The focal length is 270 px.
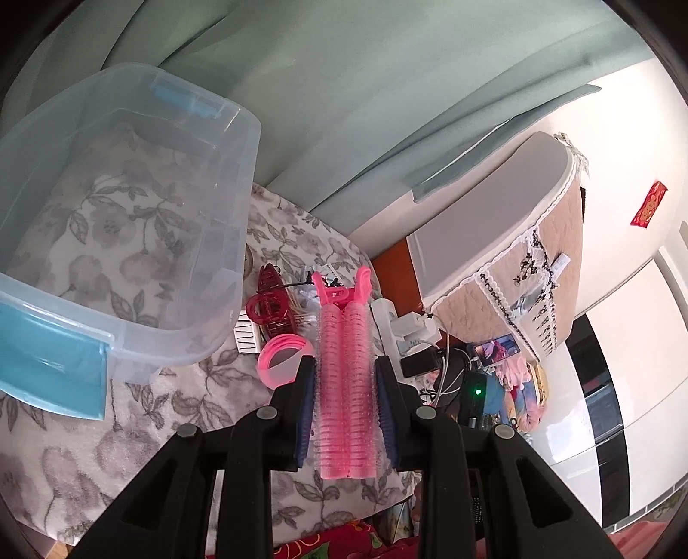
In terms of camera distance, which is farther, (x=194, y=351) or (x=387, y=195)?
(x=387, y=195)

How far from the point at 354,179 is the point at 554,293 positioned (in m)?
0.68

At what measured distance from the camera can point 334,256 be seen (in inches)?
21.07

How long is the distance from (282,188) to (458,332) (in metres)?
0.52

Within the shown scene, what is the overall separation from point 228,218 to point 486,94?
0.47 metres

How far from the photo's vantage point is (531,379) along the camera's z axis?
1060 mm

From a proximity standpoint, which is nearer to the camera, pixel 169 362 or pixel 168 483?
pixel 168 483

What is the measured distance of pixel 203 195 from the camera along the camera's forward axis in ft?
1.16

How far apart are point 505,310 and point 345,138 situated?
50.2cm

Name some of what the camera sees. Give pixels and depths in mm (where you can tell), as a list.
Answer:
- pink hair-roller clip [344,379]: 112 mm
- clear container [241,129]

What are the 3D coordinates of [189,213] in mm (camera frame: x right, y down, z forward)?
(-220, -117, 318)

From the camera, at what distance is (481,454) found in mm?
63

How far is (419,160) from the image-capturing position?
0.42 metres

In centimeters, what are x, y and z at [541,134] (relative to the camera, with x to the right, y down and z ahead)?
(44.3, -35.8, 37.5)

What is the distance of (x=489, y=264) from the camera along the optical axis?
1.494 ft

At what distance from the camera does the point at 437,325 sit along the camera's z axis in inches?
20.91

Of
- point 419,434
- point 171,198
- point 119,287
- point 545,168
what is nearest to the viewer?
point 419,434

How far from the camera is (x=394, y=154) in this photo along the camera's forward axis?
0.42 metres
